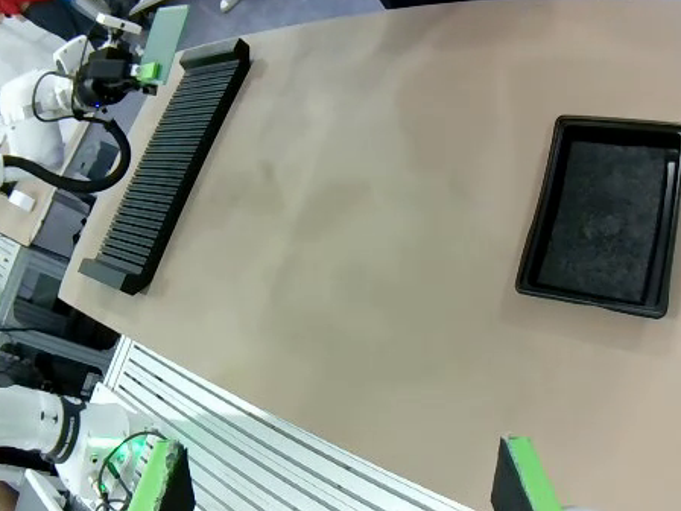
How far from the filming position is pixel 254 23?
2.839m

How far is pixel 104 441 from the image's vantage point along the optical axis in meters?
0.910

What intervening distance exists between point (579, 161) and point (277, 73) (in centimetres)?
54.5

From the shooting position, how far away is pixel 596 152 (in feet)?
1.627

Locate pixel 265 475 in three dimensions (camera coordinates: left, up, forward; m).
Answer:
(0.113, -0.330, 0.770)

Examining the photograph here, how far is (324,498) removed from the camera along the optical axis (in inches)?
27.60

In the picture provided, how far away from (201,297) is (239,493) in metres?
0.313

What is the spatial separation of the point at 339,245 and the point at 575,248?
0.284 m

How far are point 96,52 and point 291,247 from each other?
0.437 meters

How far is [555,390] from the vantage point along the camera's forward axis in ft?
1.478

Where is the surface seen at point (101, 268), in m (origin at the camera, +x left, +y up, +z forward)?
(0.411, -0.018, 0.878)

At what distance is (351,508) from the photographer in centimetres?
67.0

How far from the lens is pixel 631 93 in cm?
50.9

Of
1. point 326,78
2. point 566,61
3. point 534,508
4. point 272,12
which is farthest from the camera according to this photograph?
point 272,12

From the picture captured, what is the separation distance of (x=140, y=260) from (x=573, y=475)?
0.708m

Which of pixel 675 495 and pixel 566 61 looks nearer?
pixel 675 495

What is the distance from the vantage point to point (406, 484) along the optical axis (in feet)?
2.102

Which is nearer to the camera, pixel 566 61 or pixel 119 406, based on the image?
pixel 566 61

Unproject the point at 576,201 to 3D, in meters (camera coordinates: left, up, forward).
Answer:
(-0.226, 0.054, 0.489)

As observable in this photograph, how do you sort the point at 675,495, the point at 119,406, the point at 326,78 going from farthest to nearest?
1. the point at 119,406
2. the point at 326,78
3. the point at 675,495

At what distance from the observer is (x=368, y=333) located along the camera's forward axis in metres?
0.586

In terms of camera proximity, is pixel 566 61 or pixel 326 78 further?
pixel 326 78

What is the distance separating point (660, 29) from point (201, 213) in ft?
2.286
